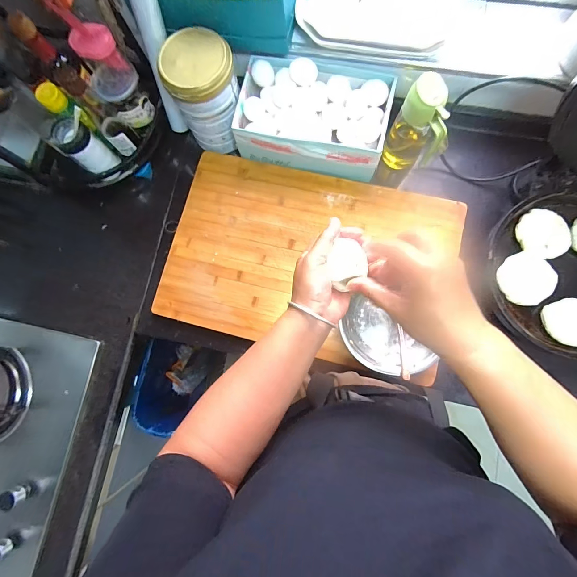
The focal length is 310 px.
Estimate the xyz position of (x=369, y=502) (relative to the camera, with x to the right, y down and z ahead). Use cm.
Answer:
(5.7, 15.2, 21.9)

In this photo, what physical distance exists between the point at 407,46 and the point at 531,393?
557 mm

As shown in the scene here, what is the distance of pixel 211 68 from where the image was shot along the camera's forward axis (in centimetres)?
50.2

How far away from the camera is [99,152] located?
613mm

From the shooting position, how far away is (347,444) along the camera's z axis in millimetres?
300

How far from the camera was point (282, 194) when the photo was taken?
0.64 metres

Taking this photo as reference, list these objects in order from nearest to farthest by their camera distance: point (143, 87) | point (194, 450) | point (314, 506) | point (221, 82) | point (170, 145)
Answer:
point (314, 506) < point (194, 450) < point (221, 82) < point (143, 87) < point (170, 145)

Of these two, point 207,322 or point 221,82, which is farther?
point 207,322

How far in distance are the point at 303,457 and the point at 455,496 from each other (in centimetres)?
12.3

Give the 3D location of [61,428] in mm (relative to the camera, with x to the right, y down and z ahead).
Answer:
(-458, 284, 625)

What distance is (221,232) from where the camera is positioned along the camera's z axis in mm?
632

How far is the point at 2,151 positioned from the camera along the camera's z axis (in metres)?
0.60

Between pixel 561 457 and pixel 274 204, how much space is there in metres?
0.55

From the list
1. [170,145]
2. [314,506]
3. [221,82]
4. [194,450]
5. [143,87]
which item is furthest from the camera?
[170,145]

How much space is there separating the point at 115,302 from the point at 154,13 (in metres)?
0.52

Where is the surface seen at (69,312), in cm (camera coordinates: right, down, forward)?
(-46.5, 5.2, 65.7)

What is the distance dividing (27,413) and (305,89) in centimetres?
84.2

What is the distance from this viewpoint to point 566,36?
0.50 meters

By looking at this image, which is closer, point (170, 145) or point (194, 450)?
point (194, 450)

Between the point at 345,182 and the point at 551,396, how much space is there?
494 millimetres

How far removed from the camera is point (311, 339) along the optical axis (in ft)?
1.12

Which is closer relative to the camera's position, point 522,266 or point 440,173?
point 522,266

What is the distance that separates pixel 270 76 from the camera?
22.83 inches
